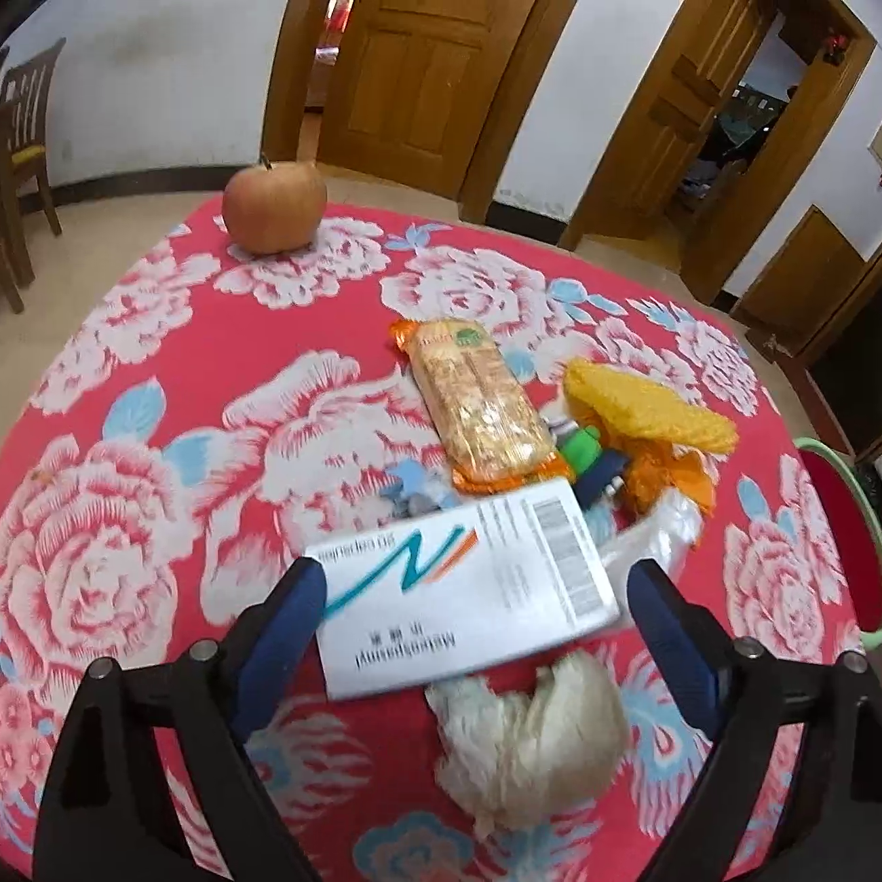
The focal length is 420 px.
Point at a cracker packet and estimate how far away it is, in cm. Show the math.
Location: (479, 401)
Endpoints: (432, 421), (520, 384)
Apparent size = √((520 − 432)² + (421 − 384)²) = 95 px
Real size ≈ 4.4 cm
Depth = focal length × real size / apparent size = 420 × 4.4 / 95 = 19.5 cm
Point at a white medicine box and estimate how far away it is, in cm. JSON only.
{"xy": [465, 598], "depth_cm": 11.1}
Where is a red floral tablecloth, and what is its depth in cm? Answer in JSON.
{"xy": [146, 421], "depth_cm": 14.0}
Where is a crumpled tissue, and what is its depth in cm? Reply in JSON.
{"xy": [540, 740], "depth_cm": 8.4}
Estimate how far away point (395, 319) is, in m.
0.225
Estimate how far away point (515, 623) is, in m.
0.107
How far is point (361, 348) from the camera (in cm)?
20.4
